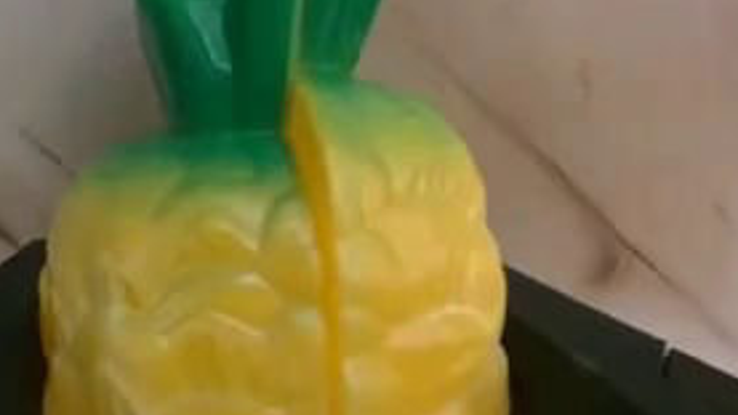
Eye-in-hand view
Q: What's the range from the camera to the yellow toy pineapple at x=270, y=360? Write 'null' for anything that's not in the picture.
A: About 7.3 cm.
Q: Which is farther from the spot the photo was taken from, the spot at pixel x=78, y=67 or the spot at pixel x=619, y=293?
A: The spot at pixel x=619, y=293.
